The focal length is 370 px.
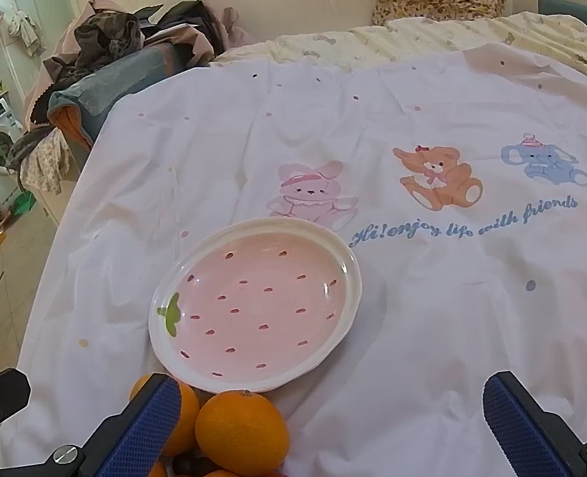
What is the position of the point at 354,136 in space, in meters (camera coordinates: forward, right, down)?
(0.540, 0.090, -0.157)

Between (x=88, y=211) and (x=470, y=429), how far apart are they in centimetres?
53.1

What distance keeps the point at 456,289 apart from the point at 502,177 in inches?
7.72

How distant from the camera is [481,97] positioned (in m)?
0.577

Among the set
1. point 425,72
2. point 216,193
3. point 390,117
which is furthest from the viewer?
point 425,72

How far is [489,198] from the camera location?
375mm

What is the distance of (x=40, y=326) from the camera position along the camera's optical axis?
1.221ft

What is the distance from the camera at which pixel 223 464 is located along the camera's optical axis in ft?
0.654

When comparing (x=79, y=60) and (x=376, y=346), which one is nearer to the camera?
(x=376, y=346)

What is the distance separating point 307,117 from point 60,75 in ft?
2.352

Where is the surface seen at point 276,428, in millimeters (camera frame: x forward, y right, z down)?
(209, -13, 119)

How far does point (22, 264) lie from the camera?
1.543 meters

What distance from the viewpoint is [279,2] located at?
54.72 inches

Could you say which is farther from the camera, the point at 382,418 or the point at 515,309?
the point at 515,309

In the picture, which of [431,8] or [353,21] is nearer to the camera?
[431,8]

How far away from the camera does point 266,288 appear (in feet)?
1.170

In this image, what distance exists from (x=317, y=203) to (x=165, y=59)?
2.320ft

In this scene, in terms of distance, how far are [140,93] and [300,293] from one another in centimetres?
56.2

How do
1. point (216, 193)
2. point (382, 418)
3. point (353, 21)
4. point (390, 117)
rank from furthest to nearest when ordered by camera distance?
point (353, 21), point (390, 117), point (216, 193), point (382, 418)

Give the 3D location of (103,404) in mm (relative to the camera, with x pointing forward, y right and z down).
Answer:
(264, -169, 138)

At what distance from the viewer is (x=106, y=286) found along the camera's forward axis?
1.223 ft

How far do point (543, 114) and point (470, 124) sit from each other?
0.164m

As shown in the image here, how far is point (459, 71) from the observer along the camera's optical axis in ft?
2.323
